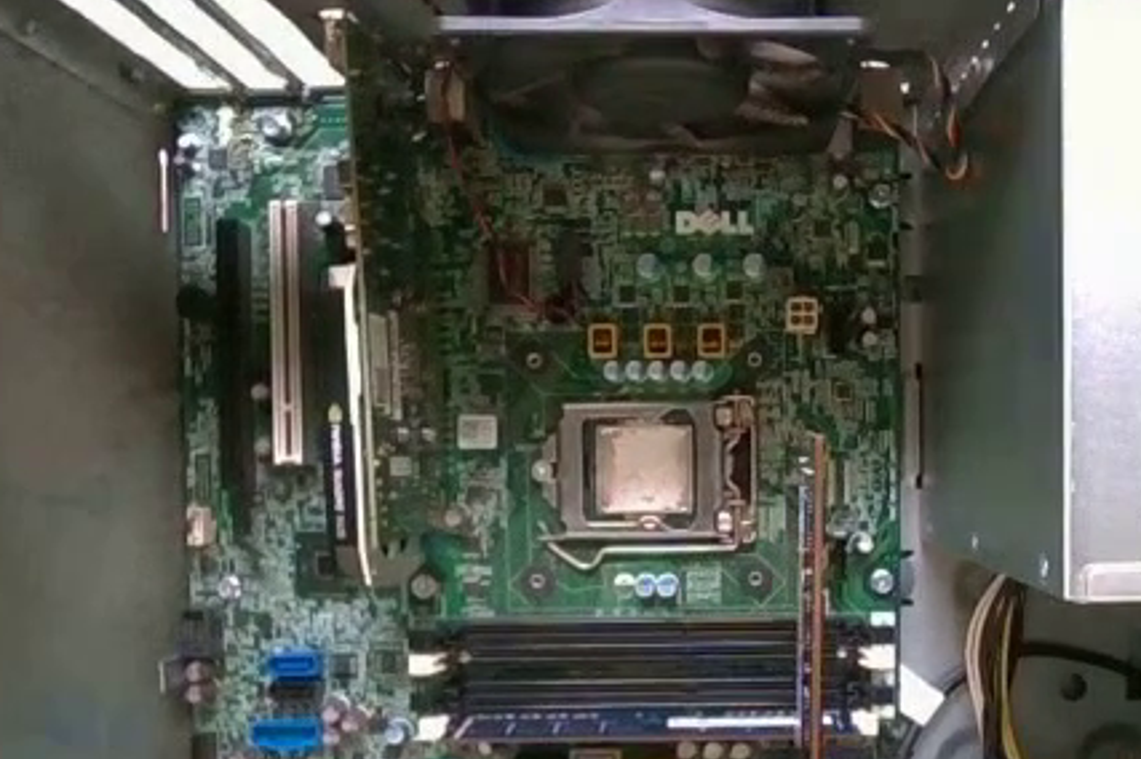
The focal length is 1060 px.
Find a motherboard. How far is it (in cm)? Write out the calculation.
Position in the image: (543, 423)
Edge pixels: (183, 427), (899, 427)
Size in pixels = 899 - 183 = 716 px
Physical size ~ 24.5 cm
Distance = focal length * physical size / size in pixels = 1060 * 24.5 / 716 = 36.3 cm
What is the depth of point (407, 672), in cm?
36.5
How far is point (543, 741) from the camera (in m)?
0.34
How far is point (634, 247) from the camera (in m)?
0.36
